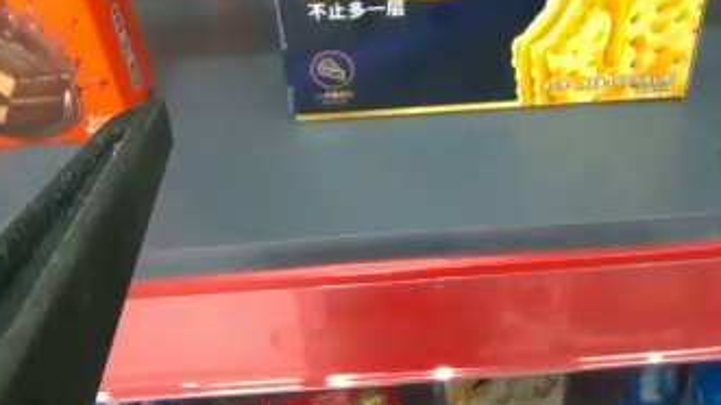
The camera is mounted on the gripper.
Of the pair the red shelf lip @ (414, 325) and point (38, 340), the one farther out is the red shelf lip @ (414, 325).
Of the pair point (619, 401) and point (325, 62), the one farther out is point (619, 401).
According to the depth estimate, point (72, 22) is 25.5 cm from the camera.
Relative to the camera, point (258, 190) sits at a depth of 25.8 cm.
